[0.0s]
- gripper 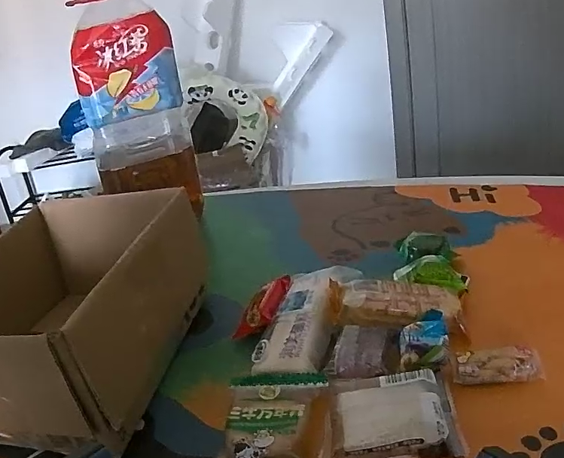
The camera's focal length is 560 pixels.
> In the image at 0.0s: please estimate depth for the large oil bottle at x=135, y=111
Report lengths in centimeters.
55.4
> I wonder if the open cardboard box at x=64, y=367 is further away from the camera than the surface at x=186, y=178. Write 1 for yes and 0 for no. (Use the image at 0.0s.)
0
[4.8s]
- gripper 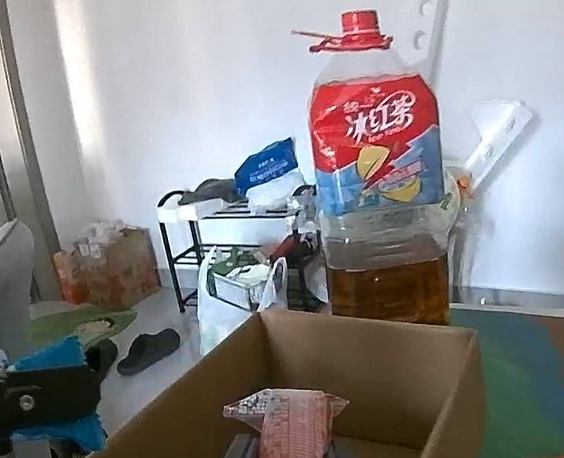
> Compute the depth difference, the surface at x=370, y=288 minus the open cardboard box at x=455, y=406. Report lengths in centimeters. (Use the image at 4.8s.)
21.7
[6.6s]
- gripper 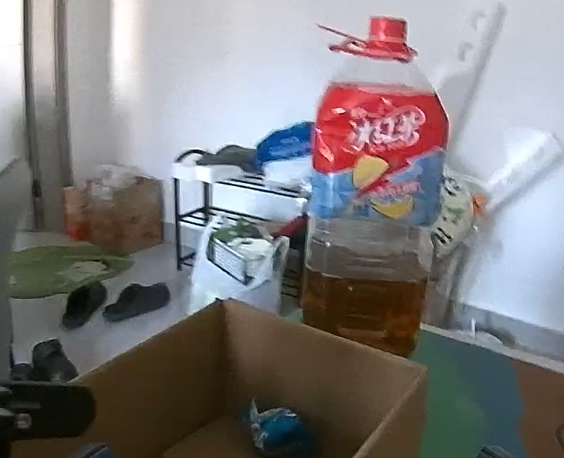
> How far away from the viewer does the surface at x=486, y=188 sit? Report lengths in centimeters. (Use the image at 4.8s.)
187.4
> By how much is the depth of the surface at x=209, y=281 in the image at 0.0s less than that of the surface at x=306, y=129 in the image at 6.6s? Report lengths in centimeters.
158.1
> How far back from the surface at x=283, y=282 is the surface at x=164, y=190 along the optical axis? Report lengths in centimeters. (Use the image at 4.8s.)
61.3
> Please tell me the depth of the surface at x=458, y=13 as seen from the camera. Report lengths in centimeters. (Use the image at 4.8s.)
172.1
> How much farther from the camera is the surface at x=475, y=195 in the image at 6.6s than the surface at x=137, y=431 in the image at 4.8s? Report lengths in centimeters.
143.9
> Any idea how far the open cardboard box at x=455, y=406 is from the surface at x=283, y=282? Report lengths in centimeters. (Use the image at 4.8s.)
165.8
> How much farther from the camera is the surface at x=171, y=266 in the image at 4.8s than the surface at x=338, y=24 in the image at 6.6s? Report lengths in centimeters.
41.7
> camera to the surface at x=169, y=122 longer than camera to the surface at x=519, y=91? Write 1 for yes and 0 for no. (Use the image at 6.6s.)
1
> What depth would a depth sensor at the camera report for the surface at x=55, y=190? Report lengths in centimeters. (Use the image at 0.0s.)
240.0
